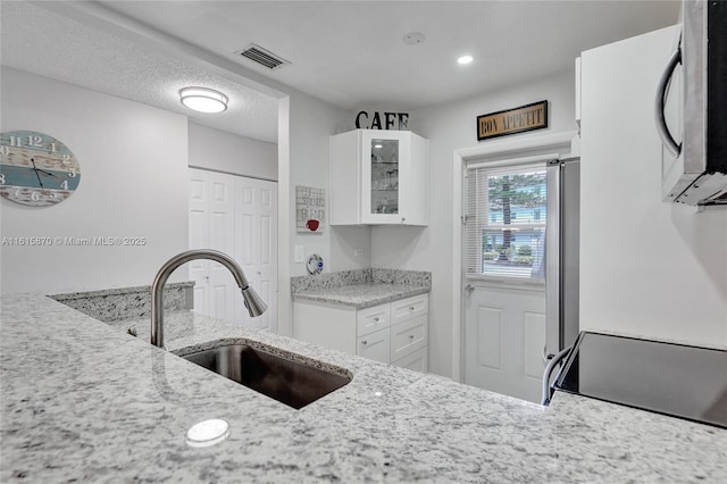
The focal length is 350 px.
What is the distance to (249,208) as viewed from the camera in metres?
4.32

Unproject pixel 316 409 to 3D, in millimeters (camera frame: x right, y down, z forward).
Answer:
(-83, 296, 613)

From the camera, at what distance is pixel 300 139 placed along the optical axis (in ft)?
9.41

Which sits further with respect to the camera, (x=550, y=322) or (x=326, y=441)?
(x=550, y=322)

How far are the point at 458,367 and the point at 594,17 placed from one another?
261cm

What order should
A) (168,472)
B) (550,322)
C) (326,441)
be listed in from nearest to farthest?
1. (168,472)
2. (326,441)
3. (550,322)

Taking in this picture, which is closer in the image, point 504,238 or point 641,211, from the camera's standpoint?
point 641,211

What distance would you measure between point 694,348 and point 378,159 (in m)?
2.35

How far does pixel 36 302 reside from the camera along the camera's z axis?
1250 mm

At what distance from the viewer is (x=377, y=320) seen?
8.43 ft

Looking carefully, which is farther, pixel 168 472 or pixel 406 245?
pixel 406 245

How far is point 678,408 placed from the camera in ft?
2.28

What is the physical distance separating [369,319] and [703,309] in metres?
1.76

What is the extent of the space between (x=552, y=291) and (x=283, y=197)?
2.00 meters

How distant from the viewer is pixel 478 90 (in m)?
2.85

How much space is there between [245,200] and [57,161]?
1.81 m

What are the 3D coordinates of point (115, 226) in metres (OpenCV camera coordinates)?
(-2.22, -0.14, 3.10)

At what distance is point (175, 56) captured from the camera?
7.27 ft

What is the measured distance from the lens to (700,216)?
1.14 m

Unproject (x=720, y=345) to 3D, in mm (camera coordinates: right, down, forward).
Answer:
(1135, 330, 1104)

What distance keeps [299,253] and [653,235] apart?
225 cm

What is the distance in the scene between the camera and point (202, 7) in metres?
1.87

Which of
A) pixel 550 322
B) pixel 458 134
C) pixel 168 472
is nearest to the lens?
pixel 168 472
